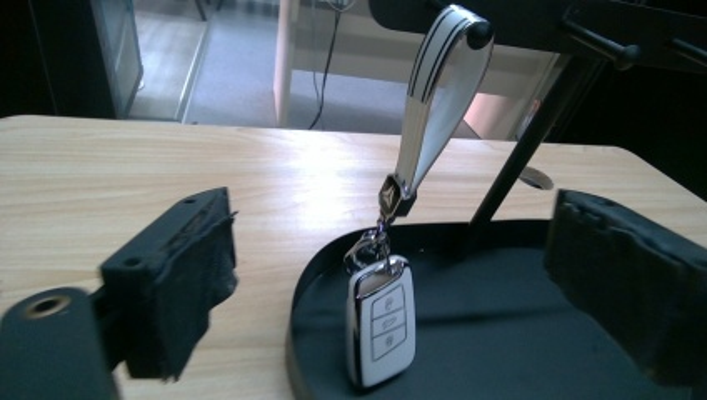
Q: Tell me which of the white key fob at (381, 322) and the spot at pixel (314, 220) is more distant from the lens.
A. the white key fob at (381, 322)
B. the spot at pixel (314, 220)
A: B
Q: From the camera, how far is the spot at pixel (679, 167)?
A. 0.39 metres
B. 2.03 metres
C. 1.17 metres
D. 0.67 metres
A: C
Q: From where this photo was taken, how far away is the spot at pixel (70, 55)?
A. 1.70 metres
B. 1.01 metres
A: B
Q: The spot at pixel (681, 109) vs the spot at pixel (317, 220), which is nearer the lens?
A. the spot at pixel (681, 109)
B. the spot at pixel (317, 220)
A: B
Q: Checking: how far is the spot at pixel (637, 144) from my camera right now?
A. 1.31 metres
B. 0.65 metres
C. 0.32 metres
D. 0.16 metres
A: A
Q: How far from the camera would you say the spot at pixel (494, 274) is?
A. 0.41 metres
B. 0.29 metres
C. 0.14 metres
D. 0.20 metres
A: B
